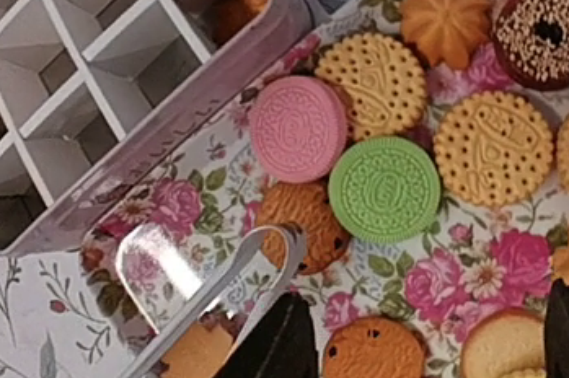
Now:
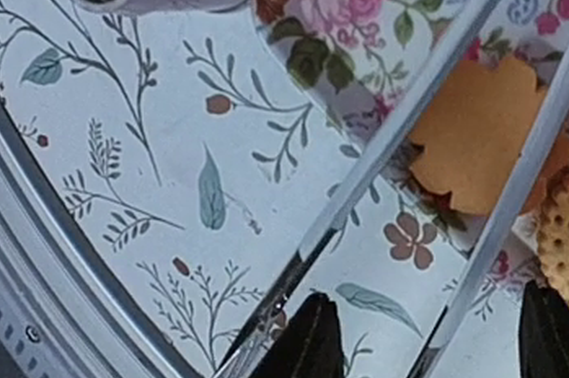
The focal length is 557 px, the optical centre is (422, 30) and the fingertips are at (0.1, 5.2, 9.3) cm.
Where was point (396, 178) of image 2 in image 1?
out of view
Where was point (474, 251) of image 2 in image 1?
out of view
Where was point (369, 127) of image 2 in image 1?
[140, 346]
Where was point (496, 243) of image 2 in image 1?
out of view
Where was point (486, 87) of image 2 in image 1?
[205, 339]
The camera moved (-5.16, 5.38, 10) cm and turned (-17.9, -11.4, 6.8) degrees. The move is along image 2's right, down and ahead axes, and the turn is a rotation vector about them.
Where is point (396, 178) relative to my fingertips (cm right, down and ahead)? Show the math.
In image 1: out of view, so can't triangulate
Depth by eye: about 14.7 cm
Right of the camera = (x - centre x) * depth / focal length = (396 - 422) * 14.7 / 557 = -0.7 cm
Down from the camera = (y - centre y) * depth / focal length = (178 - 30) * 14.7 / 557 = 3.9 cm
From the fingertips = (right, down, depth) - fingertips = (-0.7, 3.9, 14.7) - (0.1, 5.2, 9.3) = (-0.8, -1.3, 5.4) cm
Is that point where the fingertips would close? no
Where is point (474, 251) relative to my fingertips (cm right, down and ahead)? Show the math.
In image 1: out of view, so can't triangulate
Depth by eye: about 13.8 cm
Right of the camera: about 1.4 cm
Down from the camera: about 5.8 cm
From the fingertips = (right, down, depth) - fingertips = (1.4, 5.8, 13.8) - (0.1, 5.2, 9.3) = (1.3, 0.6, 4.5) cm
Is that point where the fingertips would close? no
